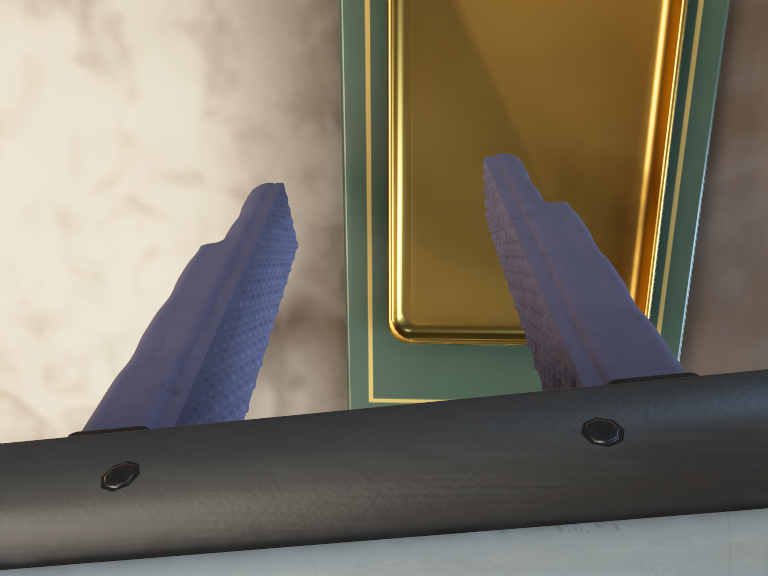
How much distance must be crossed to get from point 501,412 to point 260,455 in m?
0.030

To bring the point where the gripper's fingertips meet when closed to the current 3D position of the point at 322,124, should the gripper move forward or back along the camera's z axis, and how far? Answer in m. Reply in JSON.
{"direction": "forward", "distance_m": 0.055}

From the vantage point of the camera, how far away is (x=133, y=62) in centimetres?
25.7

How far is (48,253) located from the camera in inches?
11.12

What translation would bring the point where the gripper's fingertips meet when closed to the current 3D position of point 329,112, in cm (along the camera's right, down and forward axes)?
(-2.4, -4.6, 5.3)

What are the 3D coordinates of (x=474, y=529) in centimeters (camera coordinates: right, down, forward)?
(0.9, 2.5, 6.4)

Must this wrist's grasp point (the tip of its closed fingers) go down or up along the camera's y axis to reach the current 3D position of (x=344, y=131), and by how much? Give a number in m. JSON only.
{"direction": "up", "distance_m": 0.036}

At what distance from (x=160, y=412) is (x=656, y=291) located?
0.738 ft

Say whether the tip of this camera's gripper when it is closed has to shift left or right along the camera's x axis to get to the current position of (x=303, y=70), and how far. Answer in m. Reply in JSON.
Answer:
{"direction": "left", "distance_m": 0.035}

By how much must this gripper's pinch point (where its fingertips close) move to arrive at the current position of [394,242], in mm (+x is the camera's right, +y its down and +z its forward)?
(3, 10, 47)

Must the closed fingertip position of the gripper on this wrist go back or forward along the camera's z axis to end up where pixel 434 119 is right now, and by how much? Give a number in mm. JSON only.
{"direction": "forward", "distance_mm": 40}

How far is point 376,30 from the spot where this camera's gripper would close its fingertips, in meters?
0.081

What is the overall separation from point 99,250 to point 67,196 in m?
0.027

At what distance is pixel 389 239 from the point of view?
252 mm

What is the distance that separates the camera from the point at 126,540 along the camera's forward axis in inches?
2.64

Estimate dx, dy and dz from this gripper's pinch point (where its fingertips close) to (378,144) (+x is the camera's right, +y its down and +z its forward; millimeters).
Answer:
(-3, -31, 47)

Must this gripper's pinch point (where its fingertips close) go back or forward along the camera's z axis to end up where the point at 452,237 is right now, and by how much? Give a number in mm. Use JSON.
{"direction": "forward", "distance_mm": 53}

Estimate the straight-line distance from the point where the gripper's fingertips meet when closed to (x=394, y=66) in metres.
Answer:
0.063

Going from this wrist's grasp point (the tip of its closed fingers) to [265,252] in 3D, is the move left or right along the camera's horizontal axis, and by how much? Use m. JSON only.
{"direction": "left", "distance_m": 0.034}

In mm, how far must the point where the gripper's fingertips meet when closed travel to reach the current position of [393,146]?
45
